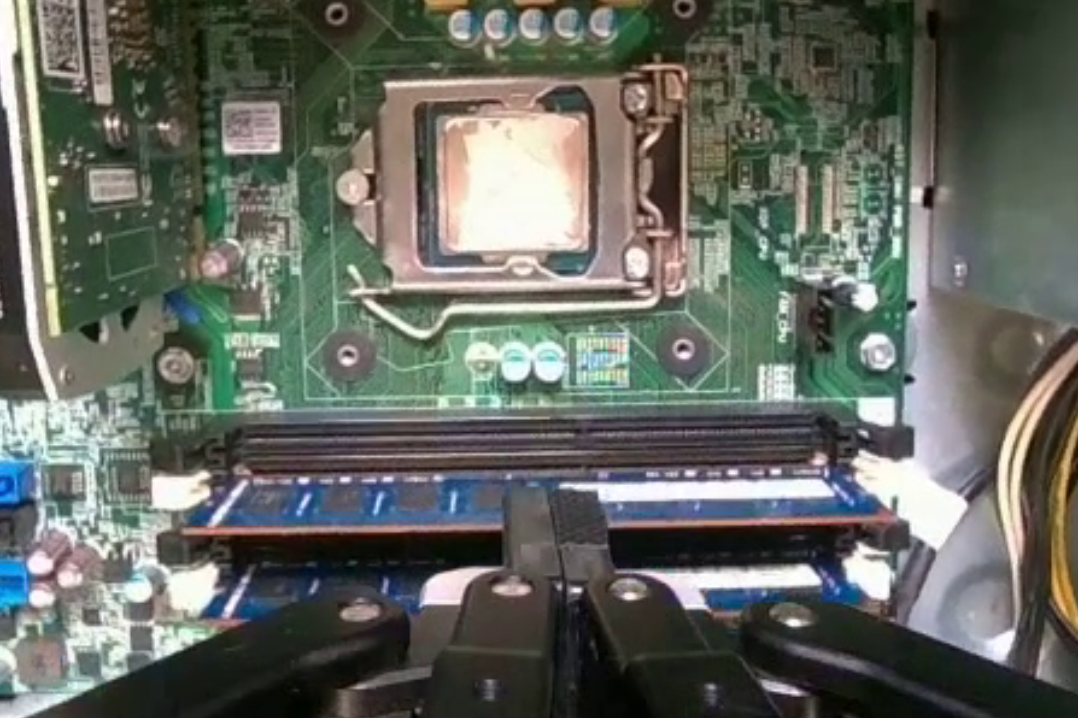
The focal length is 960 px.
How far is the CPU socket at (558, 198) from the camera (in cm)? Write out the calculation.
True size ≈ 7.3 cm
Opposite edges: (352, 212), (684, 190)
Apparent size = √((684 − 352)² + (212 − 190)²) = 333 px
Depth = focal length × true size ÷ apparent size = 960 × 7.3 ÷ 333 = 21.0 cm
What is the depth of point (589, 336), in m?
0.213
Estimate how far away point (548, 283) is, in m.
0.207
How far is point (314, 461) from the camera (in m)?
0.213
